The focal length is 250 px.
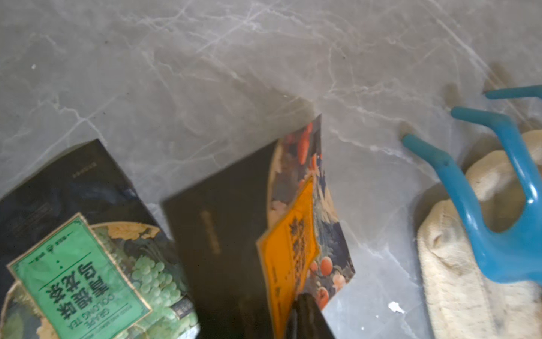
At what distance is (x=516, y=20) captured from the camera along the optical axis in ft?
0.478

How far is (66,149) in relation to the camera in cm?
10.7

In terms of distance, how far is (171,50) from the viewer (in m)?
0.113

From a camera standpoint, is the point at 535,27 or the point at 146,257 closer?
the point at 146,257

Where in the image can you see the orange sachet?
(290, 249)

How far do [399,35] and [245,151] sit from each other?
98 mm

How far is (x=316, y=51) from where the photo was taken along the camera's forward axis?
0.125 m

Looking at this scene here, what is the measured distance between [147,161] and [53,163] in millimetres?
38

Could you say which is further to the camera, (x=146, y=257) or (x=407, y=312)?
(x=407, y=312)

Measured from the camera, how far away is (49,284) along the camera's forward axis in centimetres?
10.5

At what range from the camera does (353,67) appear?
0.424 ft

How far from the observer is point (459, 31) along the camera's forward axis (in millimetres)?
140

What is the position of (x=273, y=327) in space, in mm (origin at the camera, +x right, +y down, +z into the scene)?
(0, 37, 65)

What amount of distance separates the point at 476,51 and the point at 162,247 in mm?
189

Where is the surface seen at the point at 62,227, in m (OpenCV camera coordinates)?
(-0.090, 0.023, 0.105)

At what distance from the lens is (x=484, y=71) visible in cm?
14.4

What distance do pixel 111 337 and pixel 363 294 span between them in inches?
4.80
